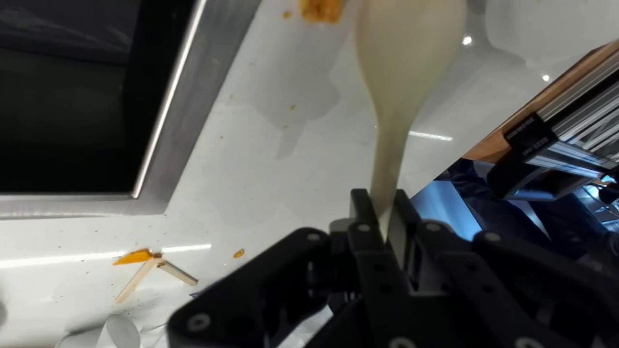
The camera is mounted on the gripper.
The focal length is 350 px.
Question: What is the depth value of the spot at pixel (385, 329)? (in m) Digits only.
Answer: 0.073

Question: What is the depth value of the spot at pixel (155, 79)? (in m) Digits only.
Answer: 0.128

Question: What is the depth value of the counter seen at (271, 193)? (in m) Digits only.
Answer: 0.217

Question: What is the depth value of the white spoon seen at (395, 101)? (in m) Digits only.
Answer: 0.139

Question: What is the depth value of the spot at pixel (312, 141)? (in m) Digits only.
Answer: 0.187

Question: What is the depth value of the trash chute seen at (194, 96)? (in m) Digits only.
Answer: 0.136

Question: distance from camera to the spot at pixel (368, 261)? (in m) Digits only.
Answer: 0.099

